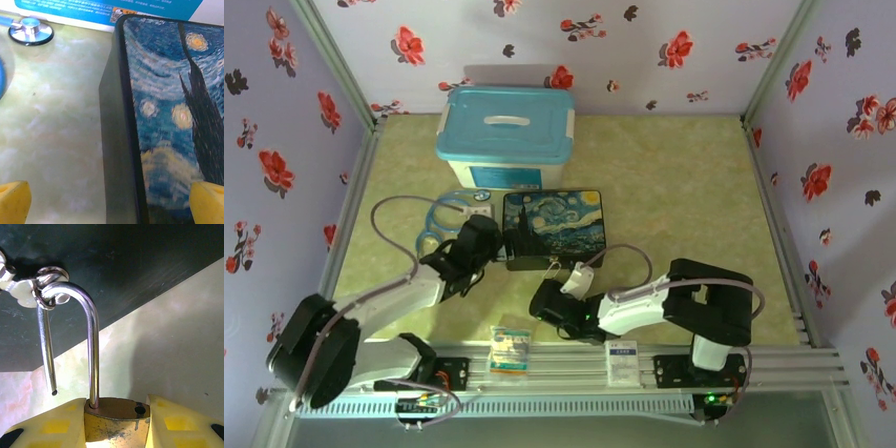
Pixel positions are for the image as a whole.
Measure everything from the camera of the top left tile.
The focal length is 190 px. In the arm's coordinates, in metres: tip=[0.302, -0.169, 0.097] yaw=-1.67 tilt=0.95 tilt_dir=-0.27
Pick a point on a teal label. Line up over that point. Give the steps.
Teal label: pixel (98, 7)
Where the gripper would land: (88, 190)
Gap right in the picture ≈ -0.005 m (measured in the arm's xy plane; from this camera angle, the point appears right of the landing spot)
Gap up in the picture ≈ 0.172 m
Picture right, in the arm's axes = (cos(yaw), sin(yaw)) = (cos(-1.67), sin(-1.67)) = (-0.099, -0.995)
Picture up, in the arm's axes = (-sin(yaw), cos(yaw)) = (0.995, -0.099)
Move = gap right × picture right + gap up × picture up = -0.005 × (-0.099, -0.995) + 0.172 × (0.995, -0.099) = (0.172, -0.012) m
New position = tip + move = (0.302, -0.169) + (0.172, -0.012) = (0.474, -0.181) m
Length of the move = √(0.172² + (-0.012)²) = 0.172 m
Already lined up (within 0.02 m)? 0.172 ≥ 0.02, so no
